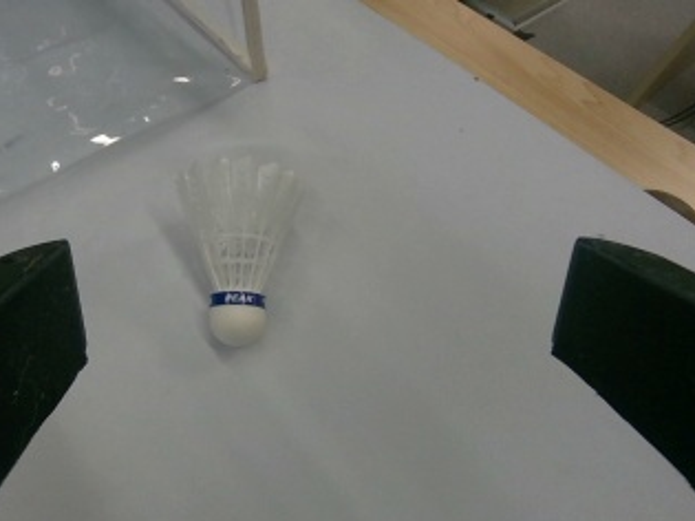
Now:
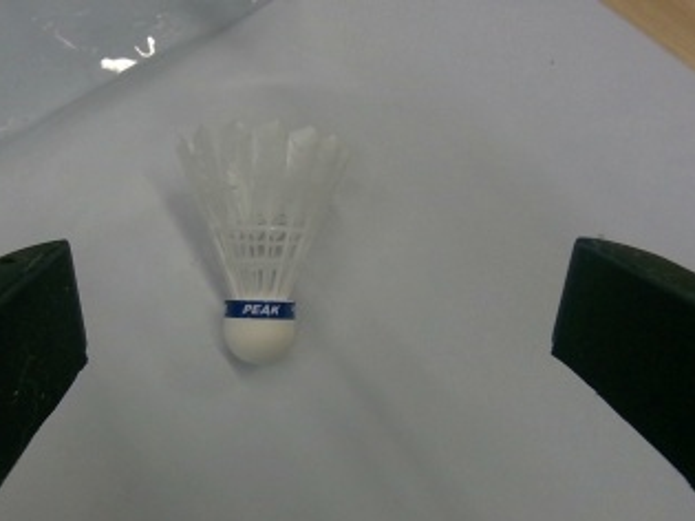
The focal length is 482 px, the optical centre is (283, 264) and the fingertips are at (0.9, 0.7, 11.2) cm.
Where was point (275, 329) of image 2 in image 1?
[250, 314]
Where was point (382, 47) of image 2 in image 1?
[332, 119]
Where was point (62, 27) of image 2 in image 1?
[81, 105]
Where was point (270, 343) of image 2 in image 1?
[247, 326]
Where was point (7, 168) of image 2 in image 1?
[35, 205]
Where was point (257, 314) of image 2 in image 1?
[235, 301]
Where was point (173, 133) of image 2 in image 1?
[169, 180]
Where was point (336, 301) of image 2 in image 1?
[299, 302]
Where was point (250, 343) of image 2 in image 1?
[230, 326]
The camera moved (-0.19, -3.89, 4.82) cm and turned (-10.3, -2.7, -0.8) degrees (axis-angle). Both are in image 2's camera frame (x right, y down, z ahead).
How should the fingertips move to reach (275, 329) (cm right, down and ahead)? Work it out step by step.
Match in image 1: (250, 314)
Lens distortion: small
Without the rotation = (250, 314) rotated by (10.3, 2.7, 0.8) degrees = (273, 227)
Parallax in y = 227 - 329 = -102 px
Pixels from centre = 227 - 264 = -37 px
Depth = (focal length * move down - pixels from centre * move ahead) / parallax = (482 * (-3.89) - (-37) * 4.82) / (-102) = (-1874.98 - (-178.34)) / (-102) = -1696.64 / (-102) = 16.6 cm
Right of the camera = (x - centre x) * depth / focal length = (275 - 283) * 16.6 / 482 = -0.3 cm
Down from the camera = (y - centre y) * depth / focal length = (329 - 264) * 16.6 / 482 = 2.2 cm
From the fingertips = (right, down, depth) - fingertips = (-0.3, 2.2, 16.6) - (0.9, 0.7, 11.2) = (-1.2, 1.5, 5.4) cm
Between the fingers? no
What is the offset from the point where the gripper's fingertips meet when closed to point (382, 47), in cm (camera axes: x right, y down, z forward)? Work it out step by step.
Match in image 1: (332, 119)
Lens distortion: small
Without the rotation = (332, 119) rotated by (10.3, 2.7, 0.8) degrees = (363, 18)
Parallax in y = 18 - 47 = -29 px
Pixels from centre = 18 - 264 = -246 px
Depth = (focal length * move down - pixels from centre * move ahead) / parallax = (482 * (-3.89) - (-246) * 4.82) / (-29) = (-1874.98 - (-1185.72)) / (-29) = -689.26 / (-29) = 23.8 cm
Right of the camera = (x - centre x) * depth / focal length = (382 - 283) * 23.8 / 482 = 4.9 cm
Down from the camera = (y - centre y) * depth / focal length = (47 - 264) * 23.8 / 482 = -10.7 cm
From the fingertips = (right, down, depth) - fingertips = (4.9, -10.7, 23.8) - (0.9, 0.7, 11.2) = (4.0, -11.4, 12.6) cm
Between the fingers? no
